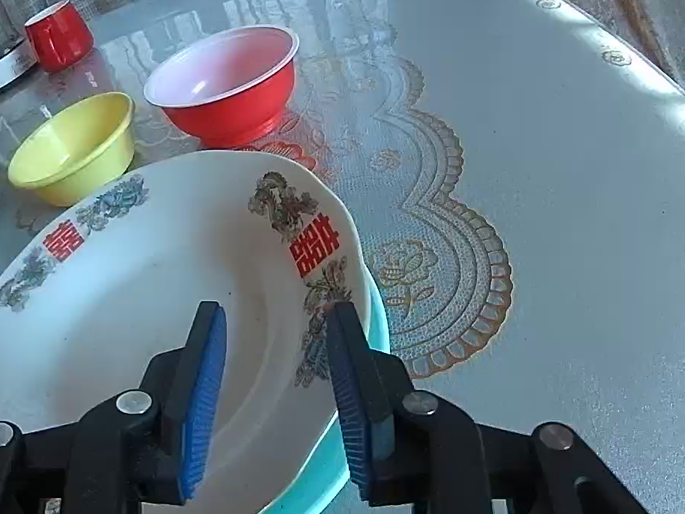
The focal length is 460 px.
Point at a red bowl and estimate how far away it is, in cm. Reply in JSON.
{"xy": [245, 66], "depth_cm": 35.7}
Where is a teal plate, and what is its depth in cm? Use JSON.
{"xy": [320, 479], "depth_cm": 13.6}
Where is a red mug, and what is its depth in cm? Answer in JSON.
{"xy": [58, 35], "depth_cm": 56.7}
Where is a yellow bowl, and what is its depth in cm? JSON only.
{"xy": [91, 130], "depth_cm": 37.5}
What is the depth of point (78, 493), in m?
0.053
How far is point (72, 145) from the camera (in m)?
0.374
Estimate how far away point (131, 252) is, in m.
0.234
